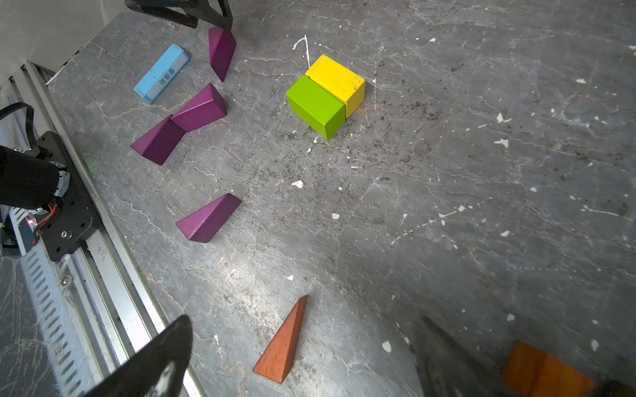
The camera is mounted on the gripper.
What is the longest dimension of the light-blue bar? No need to be exact.
Answer: about 86 millimetres
Looking at this photo, is the light-blue bar or the orange block farther from where the picture was taken?
Answer: the light-blue bar
What is the direct line distance between the red-brown wedge located at x=284, y=343 and the orange block located at x=544, y=374? No need to be exact.
Answer: about 170 millimetres
